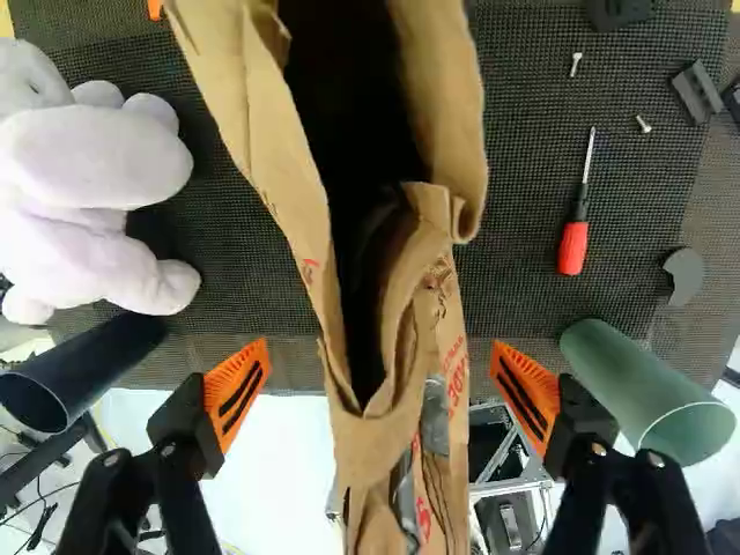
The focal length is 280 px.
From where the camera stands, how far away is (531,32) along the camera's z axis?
0.911 ft

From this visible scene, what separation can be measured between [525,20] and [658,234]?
0.291m

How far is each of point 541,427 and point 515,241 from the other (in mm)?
277

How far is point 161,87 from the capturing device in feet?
1.026

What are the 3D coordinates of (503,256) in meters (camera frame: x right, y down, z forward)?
(0.160, -0.043, 0.359)

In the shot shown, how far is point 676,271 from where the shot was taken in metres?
0.336

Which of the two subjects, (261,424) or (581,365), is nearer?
(581,365)

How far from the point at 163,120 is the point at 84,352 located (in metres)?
0.288

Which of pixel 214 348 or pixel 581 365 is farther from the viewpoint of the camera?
pixel 214 348

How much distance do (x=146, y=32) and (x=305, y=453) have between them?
1587 millimetres

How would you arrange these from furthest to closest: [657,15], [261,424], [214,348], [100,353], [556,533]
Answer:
[261,424] → [214,348] → [100,353] → [657,15] → [556,533]

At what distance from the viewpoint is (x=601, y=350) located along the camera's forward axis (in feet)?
1.049

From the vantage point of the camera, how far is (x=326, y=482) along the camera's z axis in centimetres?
145.0

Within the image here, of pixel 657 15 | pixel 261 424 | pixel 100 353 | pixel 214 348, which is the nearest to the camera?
pixel 657 15

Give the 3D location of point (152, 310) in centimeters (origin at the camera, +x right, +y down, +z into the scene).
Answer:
(-29.5, 2.7, 35.3)

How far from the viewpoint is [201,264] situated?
1.283ft

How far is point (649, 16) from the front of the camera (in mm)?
259

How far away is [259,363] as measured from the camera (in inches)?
6.39

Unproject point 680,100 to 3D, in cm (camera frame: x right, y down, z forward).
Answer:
(32.5, -20.5, 28.2)

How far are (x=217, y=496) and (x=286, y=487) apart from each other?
16.92 inches

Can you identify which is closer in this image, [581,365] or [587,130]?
[587,130]

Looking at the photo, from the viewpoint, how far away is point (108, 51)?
0.301 m

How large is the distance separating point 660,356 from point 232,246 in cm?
62.8
